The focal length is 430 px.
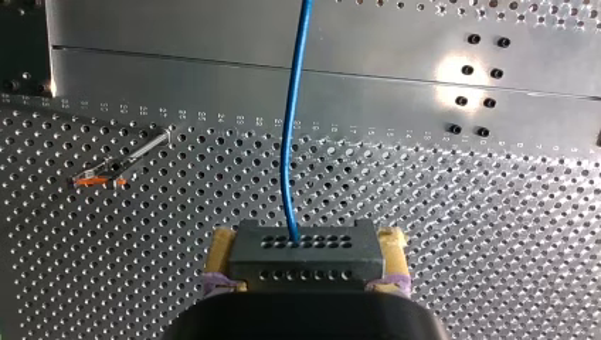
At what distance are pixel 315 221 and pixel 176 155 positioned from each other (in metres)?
0.170

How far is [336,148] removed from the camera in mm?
458

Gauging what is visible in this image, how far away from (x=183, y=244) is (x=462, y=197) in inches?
12.62

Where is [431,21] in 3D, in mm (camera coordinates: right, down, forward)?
(127, -157, 420)

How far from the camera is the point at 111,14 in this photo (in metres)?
0.415

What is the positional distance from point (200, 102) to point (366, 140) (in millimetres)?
178

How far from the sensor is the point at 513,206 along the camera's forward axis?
48.2 cm

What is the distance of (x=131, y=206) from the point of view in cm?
47.5

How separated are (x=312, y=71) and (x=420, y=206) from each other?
0.191m

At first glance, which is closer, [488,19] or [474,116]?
[488,19]

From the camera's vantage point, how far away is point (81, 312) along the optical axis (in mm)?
516

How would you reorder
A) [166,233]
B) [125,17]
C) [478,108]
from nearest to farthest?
[125,17], [478,108], [166,233]

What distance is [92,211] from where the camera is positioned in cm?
47.7

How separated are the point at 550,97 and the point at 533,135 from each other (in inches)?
1.64

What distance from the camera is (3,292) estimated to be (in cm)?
50.7

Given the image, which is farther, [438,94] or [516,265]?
[516,265]

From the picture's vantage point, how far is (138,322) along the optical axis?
52.3 centimetres

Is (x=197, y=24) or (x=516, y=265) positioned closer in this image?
(x=197, y=24)

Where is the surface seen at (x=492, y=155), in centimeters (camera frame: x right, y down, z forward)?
(20.6, -2.9, 46.3)

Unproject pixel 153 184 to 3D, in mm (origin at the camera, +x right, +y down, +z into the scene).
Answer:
(-163, 3, 468)

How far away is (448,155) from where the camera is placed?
0.462m

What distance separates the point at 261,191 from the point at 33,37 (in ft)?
0.887

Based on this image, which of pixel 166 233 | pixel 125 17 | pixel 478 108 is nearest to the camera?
pixel 125 17
